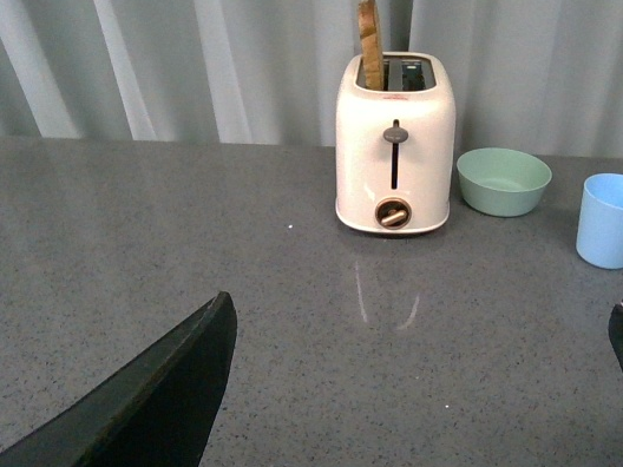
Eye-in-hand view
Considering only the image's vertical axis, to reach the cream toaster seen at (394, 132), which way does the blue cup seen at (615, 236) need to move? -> Up.
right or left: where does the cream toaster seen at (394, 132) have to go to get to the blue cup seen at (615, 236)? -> Right.
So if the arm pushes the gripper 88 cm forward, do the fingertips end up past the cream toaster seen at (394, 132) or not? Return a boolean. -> True
